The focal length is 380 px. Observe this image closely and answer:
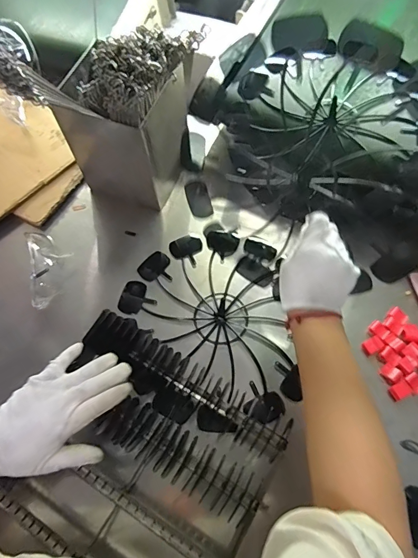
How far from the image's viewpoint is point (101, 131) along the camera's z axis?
75.3cm

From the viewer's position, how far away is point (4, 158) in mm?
747

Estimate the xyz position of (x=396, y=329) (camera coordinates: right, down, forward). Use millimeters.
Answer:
(288, 78, 591)

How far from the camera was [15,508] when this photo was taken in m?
0.46

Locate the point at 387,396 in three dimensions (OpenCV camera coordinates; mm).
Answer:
(260, 170, 561)

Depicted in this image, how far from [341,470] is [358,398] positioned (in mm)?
68

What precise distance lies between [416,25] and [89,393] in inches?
30.89

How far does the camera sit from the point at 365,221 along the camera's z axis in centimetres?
59.0

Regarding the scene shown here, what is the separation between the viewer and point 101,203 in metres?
0.75

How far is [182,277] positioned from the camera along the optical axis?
2.155ft

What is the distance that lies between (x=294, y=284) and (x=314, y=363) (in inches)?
3.76

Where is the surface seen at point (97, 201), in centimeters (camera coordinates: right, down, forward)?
(-21.8, -15.2, 75.0)

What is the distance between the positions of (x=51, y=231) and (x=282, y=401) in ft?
1.65

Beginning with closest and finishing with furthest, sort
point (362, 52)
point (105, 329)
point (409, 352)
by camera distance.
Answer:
point (105, 329) < point (409, 352) < point (362, 52)

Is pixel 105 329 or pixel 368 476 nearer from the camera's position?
pixel 368 476

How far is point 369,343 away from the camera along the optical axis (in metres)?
0.59

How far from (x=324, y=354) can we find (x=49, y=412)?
307mm

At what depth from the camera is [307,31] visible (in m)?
0.66

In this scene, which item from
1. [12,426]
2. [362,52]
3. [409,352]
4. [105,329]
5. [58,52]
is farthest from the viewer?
[58,52]

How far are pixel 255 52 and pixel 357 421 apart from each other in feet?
2.01

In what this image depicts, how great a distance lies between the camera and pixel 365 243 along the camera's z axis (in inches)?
23.14

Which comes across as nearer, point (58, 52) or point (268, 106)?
point (268, 106)

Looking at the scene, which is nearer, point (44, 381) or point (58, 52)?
point (44, 381)
